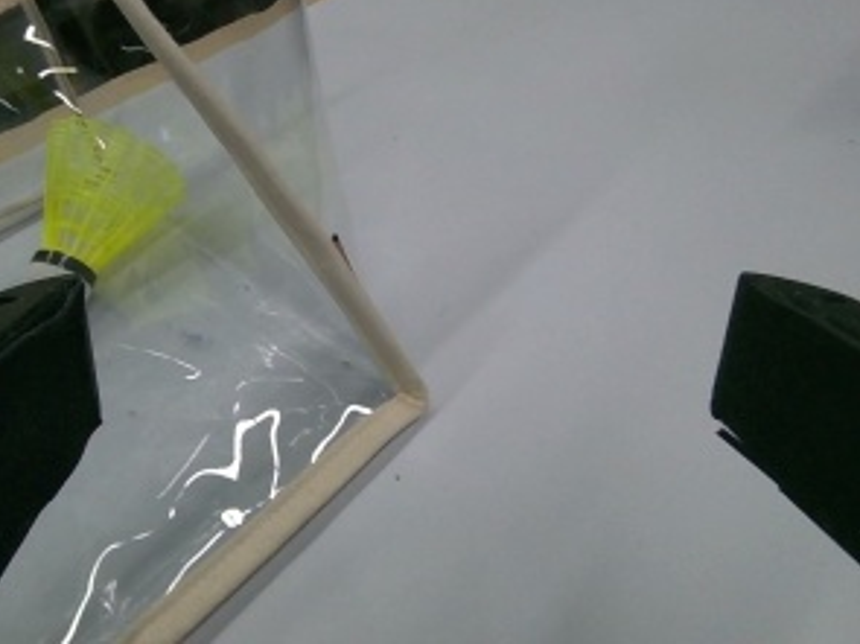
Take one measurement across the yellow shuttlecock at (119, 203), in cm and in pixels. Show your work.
Actual span ≈ 5.2 cm
Opposite edges: (44, 194), (168, 209)
Apparent span = √((168 - 44)² + (209 - 194)²) = 125 px
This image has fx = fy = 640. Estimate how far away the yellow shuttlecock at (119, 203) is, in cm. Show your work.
Distance from the camera = focal length · actual span / apparent span = 640 · 5.2 / 125 = 26.6 cm
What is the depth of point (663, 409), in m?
0.195
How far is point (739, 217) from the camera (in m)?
0.254
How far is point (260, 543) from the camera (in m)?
0.172
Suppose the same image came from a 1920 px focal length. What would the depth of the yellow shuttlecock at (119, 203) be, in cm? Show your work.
Distance from the camera = focal length · actual span / apparent span = 1920 · 5.2 / 125 = 79.9 cm
